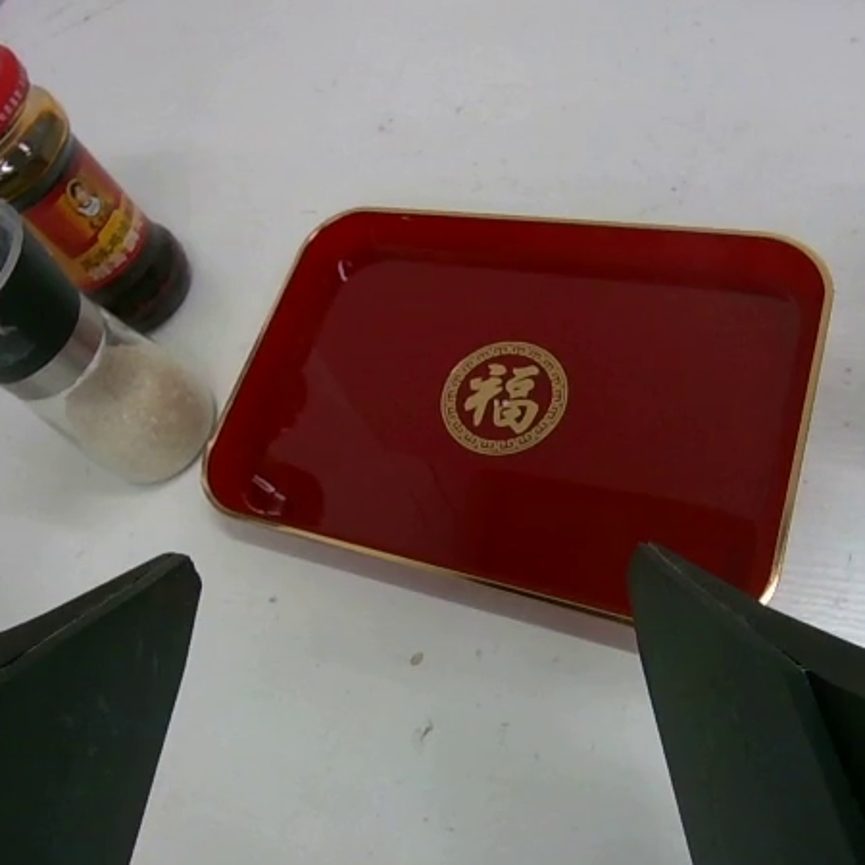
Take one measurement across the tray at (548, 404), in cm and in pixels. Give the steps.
True size ≈ 23.8 cm
Edge pixels: (258, 339), (802, 448)
Size in pixels = √((802 − 258)² + (448 − 339)²) = 555 px
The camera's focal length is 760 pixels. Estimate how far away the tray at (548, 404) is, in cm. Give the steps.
Distance from the camera = focal length × true size / size in pixels = 760 × 23.8 / 555 = 32.6 cm
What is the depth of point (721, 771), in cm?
10.2
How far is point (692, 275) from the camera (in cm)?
32.1
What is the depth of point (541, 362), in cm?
32.8
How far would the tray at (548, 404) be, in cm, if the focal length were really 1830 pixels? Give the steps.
Distance from the camera = focal length × true size / size in pixels = 1830 × 23.8 / 555 = 78.5 cm
